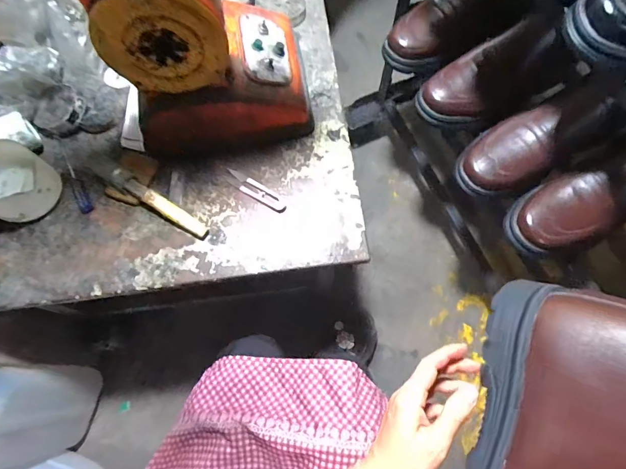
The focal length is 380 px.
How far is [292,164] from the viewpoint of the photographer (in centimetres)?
54.7

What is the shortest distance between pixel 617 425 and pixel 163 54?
517mm

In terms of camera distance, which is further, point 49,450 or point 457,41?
point 49,450

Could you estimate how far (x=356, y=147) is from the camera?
1014 mm

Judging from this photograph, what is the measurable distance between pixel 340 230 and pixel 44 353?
0.557 m

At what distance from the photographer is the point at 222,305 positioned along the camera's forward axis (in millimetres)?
822

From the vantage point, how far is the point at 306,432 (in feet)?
1.183

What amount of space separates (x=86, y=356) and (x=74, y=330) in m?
0.075

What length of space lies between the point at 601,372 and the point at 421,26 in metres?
0.536

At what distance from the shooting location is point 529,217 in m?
0.494

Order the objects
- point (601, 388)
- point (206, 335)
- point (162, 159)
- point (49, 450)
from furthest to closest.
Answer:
point (206, 335) > point (49, 450) > point (162, 159) > point (601, 388)

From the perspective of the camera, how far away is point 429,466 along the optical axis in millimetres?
293

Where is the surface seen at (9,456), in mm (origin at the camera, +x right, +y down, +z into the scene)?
(-453, 332, 583)

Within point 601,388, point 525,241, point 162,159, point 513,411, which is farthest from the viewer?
point 162,159

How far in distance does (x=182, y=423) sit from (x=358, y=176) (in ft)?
2.334

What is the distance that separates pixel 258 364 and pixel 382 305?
0.496 m

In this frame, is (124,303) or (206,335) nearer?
(124,303)

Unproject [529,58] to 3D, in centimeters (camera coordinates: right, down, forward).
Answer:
(32.8, -26.6, 56.2)

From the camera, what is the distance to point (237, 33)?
0.516 metres

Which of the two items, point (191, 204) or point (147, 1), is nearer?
point (147, 1)

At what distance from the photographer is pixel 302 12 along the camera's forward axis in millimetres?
622

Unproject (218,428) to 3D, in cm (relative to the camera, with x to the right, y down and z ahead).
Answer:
(-9.5, 19.6, 38.6)

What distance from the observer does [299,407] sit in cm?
38.0
